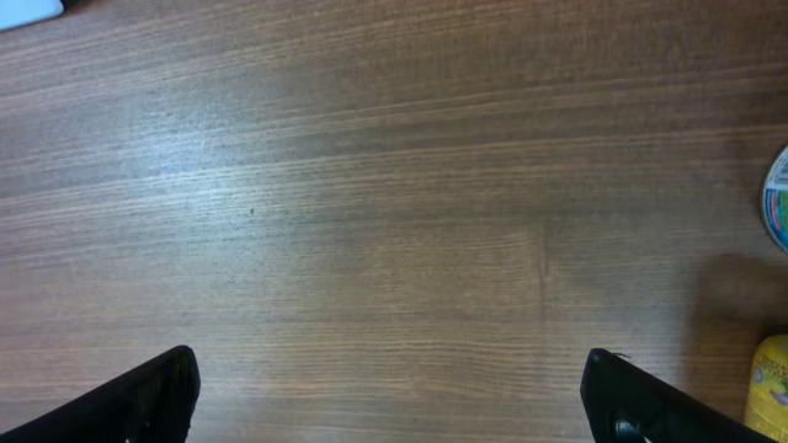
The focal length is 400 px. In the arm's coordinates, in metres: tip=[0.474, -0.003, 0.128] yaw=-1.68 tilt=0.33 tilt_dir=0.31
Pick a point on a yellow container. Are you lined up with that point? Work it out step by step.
Yellow container: at (767, 400)
Spot straight below the gripper: (424, 251)
Offset right in the image: about 0.158 m
Offset up in the image: about -0.057 m
Image right, in the arm's axes = (cos(yaw), sin(yaw)) = (cos(-1.68), sin(-1.68)) = (-0.109, -0.994)
Image up, in the arm's axes = (-sin(yaw), cos(yaw)) = (0.994, -0.109)
Move = offset right * image right + offset up * image up = 0.158 * (-0.109, -0.994) + (-0.057) * (0.994, -0.109) = (-0.074, -0.151) m
Target = tip + move = (0.474, -0.003) + (-0.074, -0.151) = (0.400, -0.154) m
Distance to move = sqrt((-0.074)^2 + (-0.151)^2) = 0.168 m
Lined up (within 0.02 m)? 0.168 >= 0.02, so no
